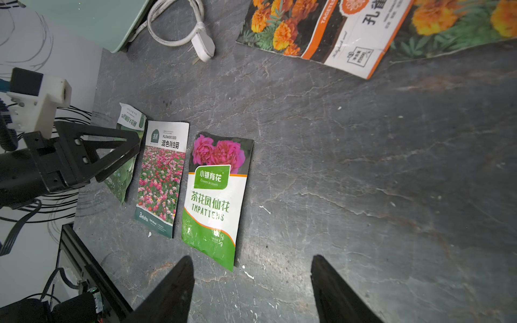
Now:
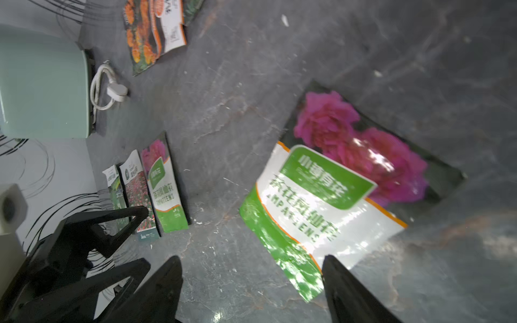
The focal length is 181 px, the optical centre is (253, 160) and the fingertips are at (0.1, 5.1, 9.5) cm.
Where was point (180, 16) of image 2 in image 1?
[387, 42]
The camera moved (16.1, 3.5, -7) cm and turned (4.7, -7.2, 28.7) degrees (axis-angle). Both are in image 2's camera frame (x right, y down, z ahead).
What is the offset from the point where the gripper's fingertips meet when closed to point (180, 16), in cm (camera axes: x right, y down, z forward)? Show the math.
In image 1: (387, 42)
Lens distortion: small
Corrected for the turn = (387, 42) rotated by (-4.7, 7.2, -28.7) degrees = (340, -2)
Disparity in x = 340 - 180 = 160 px
Pixels from centre = 340 - 253 = 87 px
Depth = (focal length · move right - pixels from centre · move ahead) / disparity = (181 · 16.1 - 87 · (-7)) / 160 = (2914.1 - (-609)) / 160 = 3523.1 / 160 = 22.0 cm
Right of the camera ≈ -8.8 cm
Down from the camera ≈ -16.4 cm
Offset = (right, down, depth) - fingertips = (-8.8, -16.4, 22.0) - (0.1, 5.1, 9.5) = (-8.9, -21.5, 12.5) cm
Between the fingers? no
